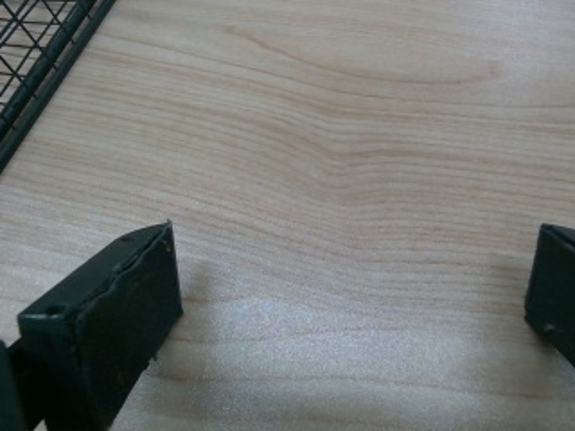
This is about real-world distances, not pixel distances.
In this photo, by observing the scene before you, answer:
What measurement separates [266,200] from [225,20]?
0.079m

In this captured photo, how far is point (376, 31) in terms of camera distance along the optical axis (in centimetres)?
13.9

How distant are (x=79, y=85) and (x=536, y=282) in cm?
14.7

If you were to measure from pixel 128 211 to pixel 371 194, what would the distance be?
6.8 cm

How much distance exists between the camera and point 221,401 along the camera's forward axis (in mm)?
89

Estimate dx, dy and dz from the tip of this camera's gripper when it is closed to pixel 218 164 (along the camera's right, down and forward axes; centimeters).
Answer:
(-3.8, -2.2, 0.7)

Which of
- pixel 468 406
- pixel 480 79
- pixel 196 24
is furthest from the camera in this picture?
pixel 196 24

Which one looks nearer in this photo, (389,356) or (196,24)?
(389,356)

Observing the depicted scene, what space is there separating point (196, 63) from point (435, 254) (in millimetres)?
101

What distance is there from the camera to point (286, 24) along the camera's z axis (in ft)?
0.471

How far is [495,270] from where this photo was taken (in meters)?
0.097

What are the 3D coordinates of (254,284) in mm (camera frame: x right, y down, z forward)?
(-8, 18, 101)

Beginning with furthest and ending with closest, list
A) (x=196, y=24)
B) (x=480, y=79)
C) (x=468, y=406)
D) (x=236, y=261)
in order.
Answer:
(x=196, y=24), (x=480, y=79), (x=236, y=261), (x=468, y=406)

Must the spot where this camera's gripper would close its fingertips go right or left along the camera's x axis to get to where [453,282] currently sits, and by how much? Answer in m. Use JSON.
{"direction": "right", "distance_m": 0.024}

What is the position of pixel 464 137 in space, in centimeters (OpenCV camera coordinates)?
(5.4, -2.4, 11.6)

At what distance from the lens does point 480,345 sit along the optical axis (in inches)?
3.51

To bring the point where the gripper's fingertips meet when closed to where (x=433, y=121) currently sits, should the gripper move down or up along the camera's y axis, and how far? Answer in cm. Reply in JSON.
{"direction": "up", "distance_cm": 3.6}

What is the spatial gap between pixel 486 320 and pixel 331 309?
38mm

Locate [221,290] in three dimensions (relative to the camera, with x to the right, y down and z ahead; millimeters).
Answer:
(-16, 19, 101)

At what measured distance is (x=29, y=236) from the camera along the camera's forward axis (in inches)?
4.41

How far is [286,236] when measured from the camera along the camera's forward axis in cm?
10.6

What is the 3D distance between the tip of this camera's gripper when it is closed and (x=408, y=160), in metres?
0.029

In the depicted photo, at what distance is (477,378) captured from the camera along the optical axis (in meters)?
0.086

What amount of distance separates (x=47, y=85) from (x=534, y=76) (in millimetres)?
162

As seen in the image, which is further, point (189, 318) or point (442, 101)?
point (442, 101)

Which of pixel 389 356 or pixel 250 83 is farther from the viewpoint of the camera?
pixel 250 83

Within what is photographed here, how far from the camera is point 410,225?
0.342ft
